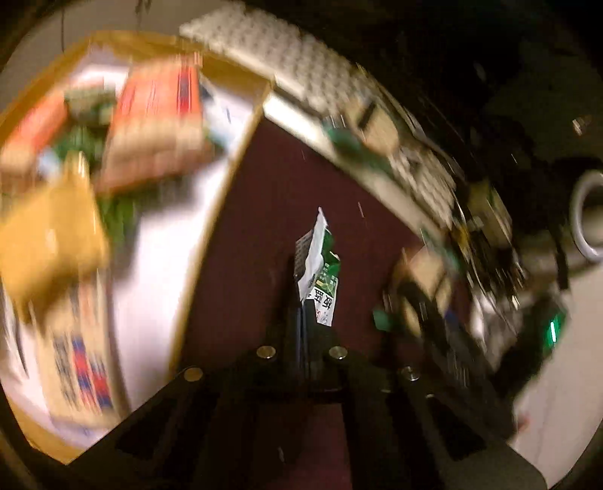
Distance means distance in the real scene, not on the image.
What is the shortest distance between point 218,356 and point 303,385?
0.077m

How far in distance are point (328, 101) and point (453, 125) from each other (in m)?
0.205

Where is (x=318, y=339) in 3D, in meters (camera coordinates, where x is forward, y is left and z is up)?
(0.091, -0.008, -0.038)

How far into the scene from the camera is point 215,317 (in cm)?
12.9

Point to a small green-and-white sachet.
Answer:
[319, 271]

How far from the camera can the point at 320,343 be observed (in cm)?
8.9

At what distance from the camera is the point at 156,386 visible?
97mm

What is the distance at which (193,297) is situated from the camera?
12.7 cm

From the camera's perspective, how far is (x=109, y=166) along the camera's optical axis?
0.081 m

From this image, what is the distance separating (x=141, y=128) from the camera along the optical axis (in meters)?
0.088

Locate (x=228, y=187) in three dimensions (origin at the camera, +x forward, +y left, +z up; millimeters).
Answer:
(157, 50, 44)

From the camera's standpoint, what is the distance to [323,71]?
0.685 ft

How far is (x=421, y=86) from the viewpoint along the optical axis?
223 millimetres

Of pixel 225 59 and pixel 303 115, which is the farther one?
pixel 303 115

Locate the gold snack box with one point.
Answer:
(222, 196)

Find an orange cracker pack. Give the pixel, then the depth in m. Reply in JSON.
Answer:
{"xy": [158, 121], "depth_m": 0.093}

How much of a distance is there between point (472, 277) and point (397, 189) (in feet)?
0.630

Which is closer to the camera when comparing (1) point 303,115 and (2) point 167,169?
(2) point 167,169

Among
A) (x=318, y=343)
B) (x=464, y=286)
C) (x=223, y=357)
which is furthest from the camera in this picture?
(x=464, y=286)

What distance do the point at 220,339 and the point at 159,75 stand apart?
184 mm
